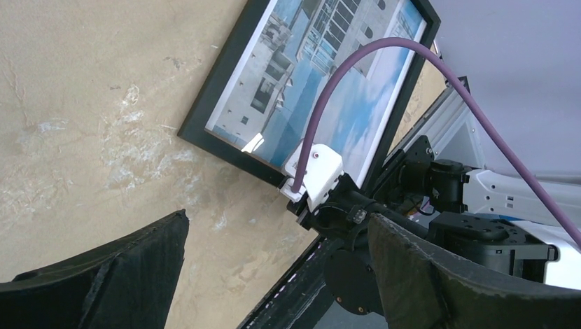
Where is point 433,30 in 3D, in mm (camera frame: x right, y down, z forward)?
(288, -269, 599)

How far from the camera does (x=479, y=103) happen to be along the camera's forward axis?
0.72m

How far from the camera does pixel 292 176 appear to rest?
287 mm

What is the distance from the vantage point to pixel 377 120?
547mm

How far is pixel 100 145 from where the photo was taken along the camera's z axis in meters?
0.32

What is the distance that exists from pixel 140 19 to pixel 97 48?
55 millimetres

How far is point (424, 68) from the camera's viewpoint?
2.014 feet

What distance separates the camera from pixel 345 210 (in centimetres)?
32.2

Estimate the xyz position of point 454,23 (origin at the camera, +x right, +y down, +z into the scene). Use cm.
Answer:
(35.3, -30.3, 63.8)

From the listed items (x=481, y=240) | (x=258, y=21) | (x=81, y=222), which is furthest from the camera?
(x=258, y=21)

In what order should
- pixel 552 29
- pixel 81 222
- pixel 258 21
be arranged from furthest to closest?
pixel 552 29 → pixel 258 21 → pixel 81 222

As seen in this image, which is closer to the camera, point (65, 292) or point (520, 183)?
point (65, 292)

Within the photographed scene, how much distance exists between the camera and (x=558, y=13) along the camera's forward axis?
1.684 ft

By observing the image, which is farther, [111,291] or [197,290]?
[197,290]

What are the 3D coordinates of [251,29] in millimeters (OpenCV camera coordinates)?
(-50, -173, 388)

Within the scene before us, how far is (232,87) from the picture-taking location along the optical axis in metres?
0.39

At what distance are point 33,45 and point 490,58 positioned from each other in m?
0.76

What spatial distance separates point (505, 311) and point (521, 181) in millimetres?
468

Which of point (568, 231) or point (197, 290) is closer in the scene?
point (568, 231)

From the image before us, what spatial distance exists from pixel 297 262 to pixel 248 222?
0.13 meters

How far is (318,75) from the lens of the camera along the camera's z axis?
0.46 metres

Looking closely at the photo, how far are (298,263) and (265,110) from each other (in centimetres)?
25.5

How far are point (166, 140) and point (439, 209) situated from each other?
0.45 metres
